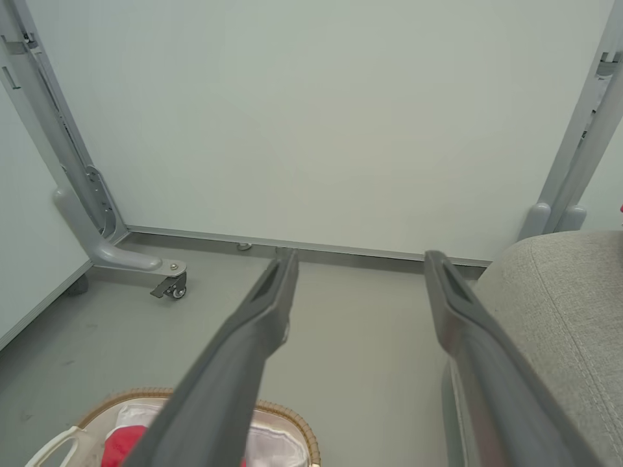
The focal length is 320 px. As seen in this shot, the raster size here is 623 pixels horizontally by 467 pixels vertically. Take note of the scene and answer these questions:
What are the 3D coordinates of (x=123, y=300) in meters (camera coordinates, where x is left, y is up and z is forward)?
(0.419, -0.151, 0.754)

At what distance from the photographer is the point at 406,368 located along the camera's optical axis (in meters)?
0.564

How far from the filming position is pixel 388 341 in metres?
0.613

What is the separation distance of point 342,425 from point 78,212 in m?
0.642

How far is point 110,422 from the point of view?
0.407 meters

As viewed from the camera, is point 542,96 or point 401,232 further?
point 401,232

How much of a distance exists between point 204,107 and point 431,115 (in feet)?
1.373

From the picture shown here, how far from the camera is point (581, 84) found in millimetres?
442

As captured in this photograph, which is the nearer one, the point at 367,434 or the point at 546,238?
the point at 546,238

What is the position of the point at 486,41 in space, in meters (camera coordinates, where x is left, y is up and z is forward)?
(-0.264, 0.293, 0.445)

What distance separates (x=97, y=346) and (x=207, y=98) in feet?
1.723

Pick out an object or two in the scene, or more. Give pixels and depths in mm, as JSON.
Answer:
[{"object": "seat", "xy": [583, 324], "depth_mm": 236}]

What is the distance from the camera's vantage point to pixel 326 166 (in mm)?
627

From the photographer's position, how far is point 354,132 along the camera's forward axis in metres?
0.575

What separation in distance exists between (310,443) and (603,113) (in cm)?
65.3

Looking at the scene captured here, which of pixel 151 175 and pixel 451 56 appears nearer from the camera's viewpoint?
pixel 451 56

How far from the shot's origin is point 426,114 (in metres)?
0.528

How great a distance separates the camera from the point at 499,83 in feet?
1.551
